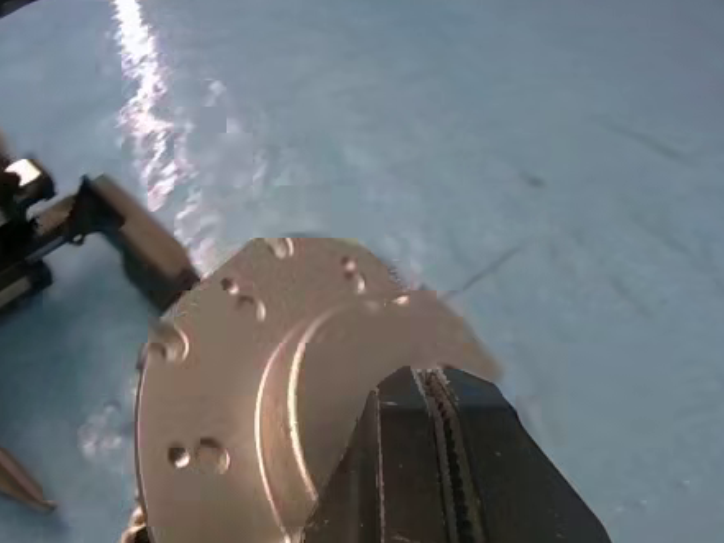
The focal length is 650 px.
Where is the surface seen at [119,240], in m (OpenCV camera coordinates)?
(-0.081, -0.010, 0.214)

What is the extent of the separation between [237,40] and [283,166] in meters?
0.11

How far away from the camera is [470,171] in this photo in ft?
0.93

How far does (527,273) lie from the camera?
0.24 metres

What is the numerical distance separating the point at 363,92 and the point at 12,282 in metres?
0.19

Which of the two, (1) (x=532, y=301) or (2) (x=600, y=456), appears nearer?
(2) (x=600, y=456)

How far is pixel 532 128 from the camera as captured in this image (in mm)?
304

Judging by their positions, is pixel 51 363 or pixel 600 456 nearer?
pixel 600 456

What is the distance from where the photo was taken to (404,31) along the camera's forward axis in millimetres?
363

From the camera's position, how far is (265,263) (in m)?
0.12

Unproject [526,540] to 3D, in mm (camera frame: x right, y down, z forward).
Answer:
(16, 27, 63)

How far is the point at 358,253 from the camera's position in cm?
12.5

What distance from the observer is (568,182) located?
0.28 meters

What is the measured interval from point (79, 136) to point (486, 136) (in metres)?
0.19

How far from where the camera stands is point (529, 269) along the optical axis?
24.6cm

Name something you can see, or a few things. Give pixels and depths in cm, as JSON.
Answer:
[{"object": "lid", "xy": [261, 415], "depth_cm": 10.0}]

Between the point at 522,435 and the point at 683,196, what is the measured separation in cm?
23.1

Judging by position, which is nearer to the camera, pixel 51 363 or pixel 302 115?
pixel 51 363
